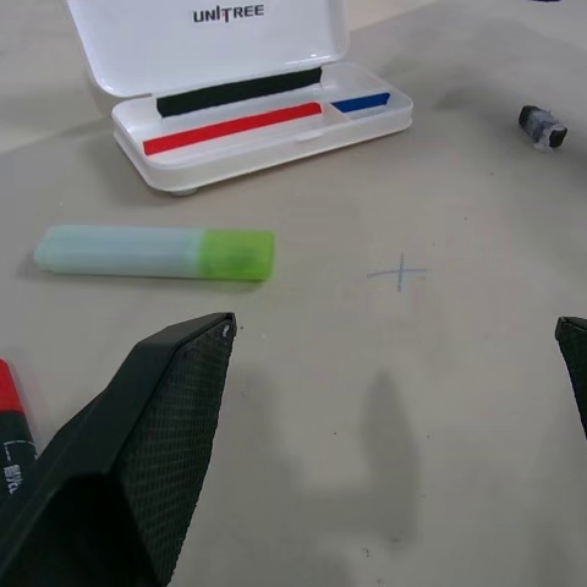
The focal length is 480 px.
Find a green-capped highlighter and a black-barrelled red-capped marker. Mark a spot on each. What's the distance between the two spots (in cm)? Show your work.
Green-capped highlighter: pixel (137, 251), depth ≈ 21.0 cm
Black-barrelled red-capped marker: pixel (6, 453), depth ≈ 15.1 cm
Offset in the image plane ≈ 7.1 cm
Depth offset = 21.0 - 15.1 = 5.9 cm
Total distance = √(offset in the image plane² + depth offset²) = √(7.1² + 5.9²) = 9.2 cm
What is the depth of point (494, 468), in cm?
16.9
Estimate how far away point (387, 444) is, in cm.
17.2
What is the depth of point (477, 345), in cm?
20.7
